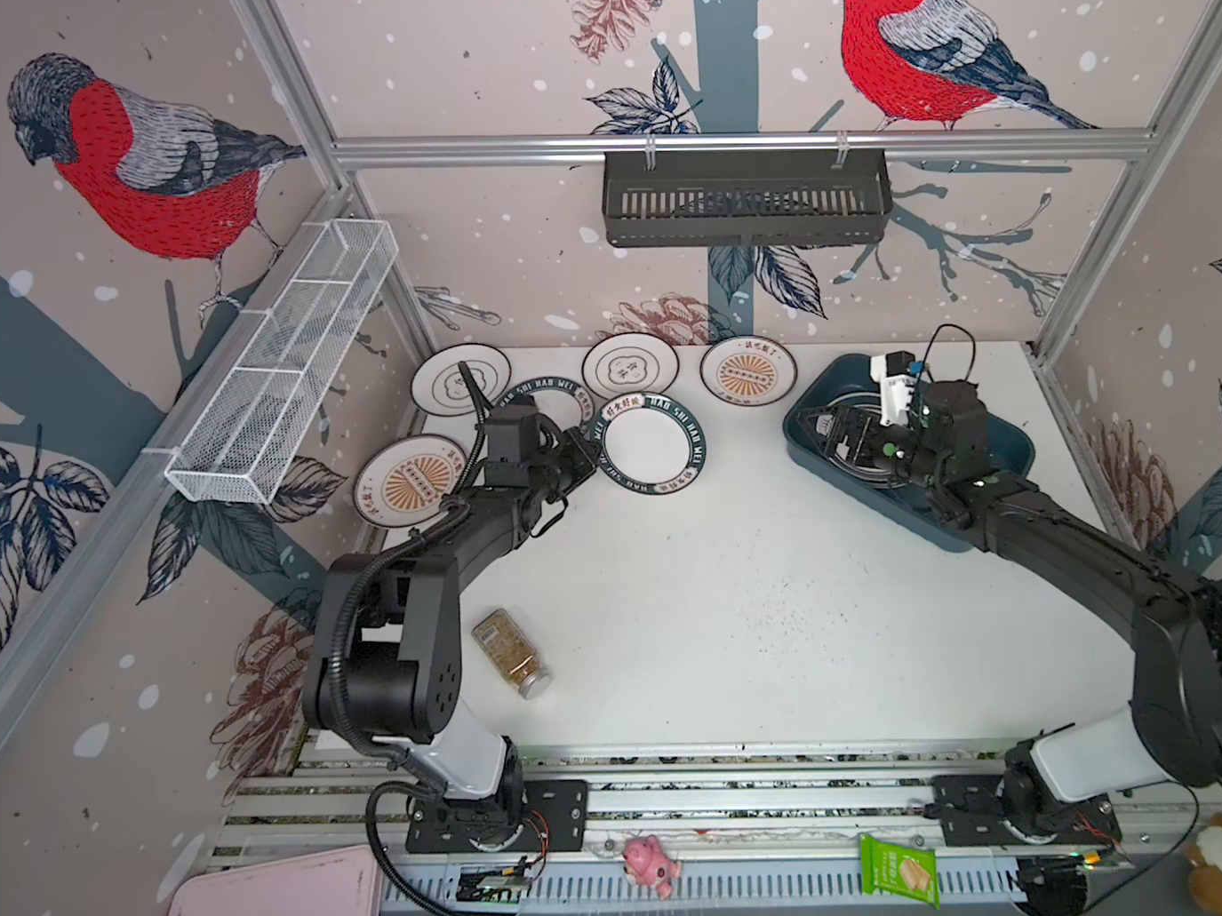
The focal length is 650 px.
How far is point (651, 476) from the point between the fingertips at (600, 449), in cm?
8.6
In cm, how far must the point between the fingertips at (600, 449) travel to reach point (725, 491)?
21.3
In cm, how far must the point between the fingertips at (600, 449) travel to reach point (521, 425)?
22.3
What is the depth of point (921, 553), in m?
0.963
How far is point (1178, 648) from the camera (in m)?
0.437
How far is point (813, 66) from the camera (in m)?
0.891
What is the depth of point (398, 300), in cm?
114.0
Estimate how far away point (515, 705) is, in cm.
82.7
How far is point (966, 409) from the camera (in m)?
0.655
